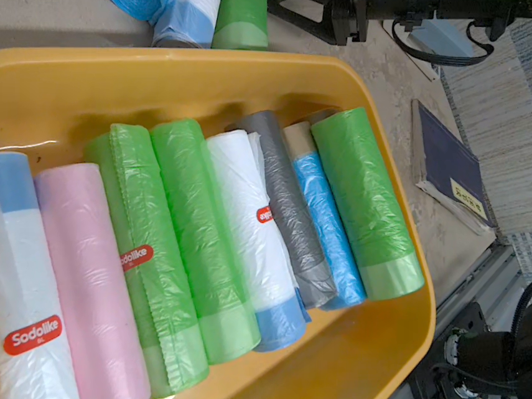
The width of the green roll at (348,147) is 0.046 m.
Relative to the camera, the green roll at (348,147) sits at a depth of 0.339 m.
